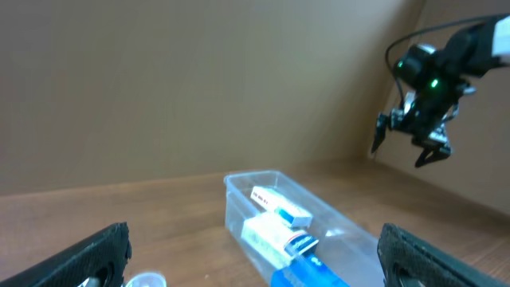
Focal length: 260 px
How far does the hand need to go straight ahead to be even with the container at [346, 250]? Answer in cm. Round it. That'd be 21 cm.
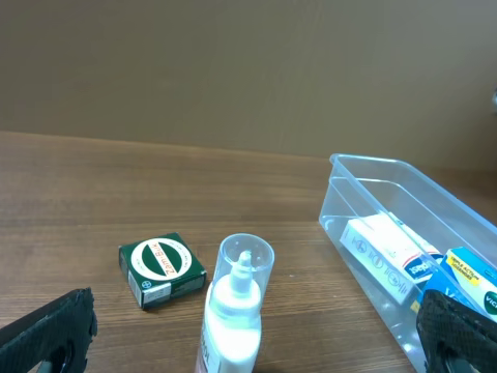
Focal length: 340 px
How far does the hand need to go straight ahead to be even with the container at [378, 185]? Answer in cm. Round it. That'd be 37 cm.
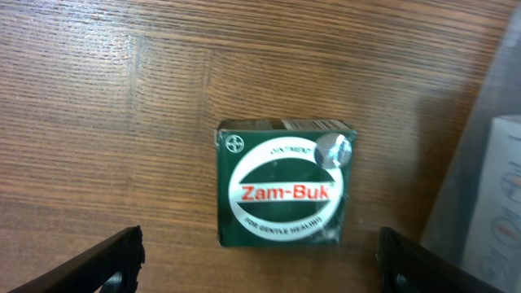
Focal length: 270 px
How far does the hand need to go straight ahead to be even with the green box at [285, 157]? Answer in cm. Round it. That'd be 4 cm.
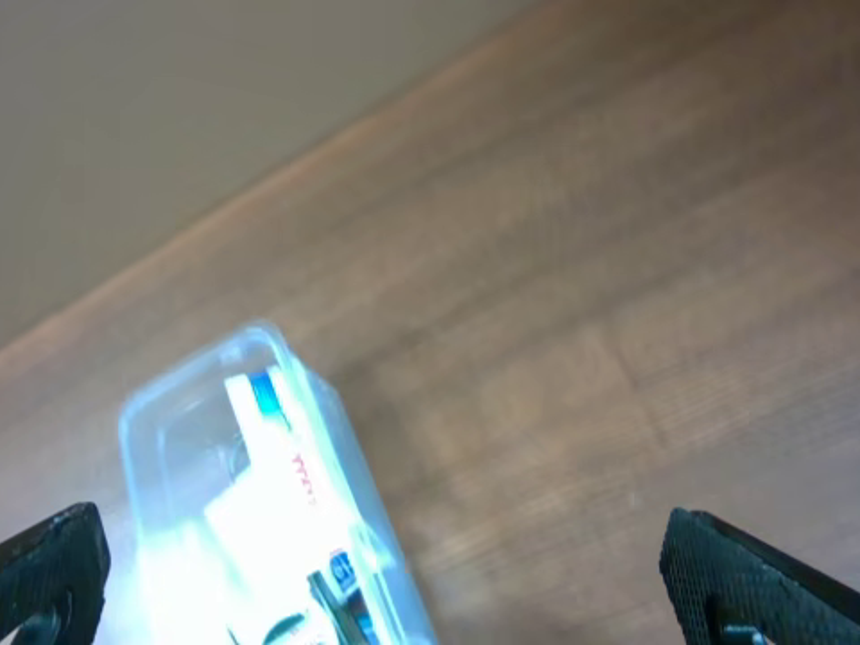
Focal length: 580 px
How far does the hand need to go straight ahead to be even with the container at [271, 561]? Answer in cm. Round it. That'd be 19 cm.
